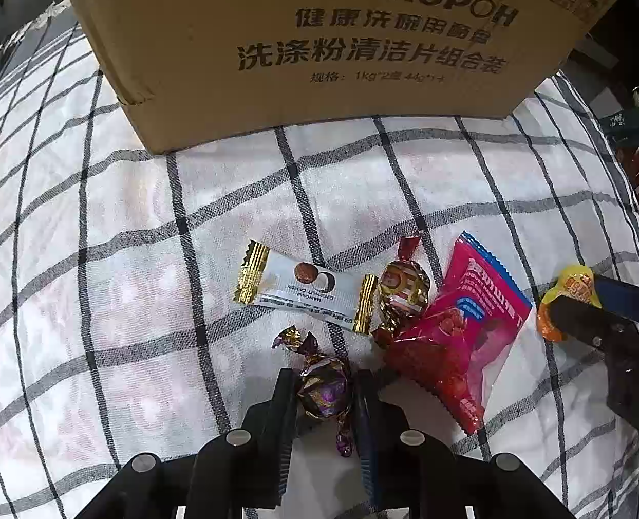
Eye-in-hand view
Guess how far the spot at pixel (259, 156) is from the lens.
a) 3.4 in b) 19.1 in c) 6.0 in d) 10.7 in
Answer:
c
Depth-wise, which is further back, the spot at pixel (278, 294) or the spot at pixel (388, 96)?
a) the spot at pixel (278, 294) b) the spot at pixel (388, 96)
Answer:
b
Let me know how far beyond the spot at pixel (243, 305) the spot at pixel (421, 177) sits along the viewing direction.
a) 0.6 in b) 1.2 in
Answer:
b
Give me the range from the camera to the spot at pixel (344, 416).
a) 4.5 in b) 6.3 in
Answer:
a
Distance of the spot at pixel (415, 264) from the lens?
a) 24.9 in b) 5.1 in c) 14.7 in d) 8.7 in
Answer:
b
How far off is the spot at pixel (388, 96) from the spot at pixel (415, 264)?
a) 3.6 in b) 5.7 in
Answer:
a
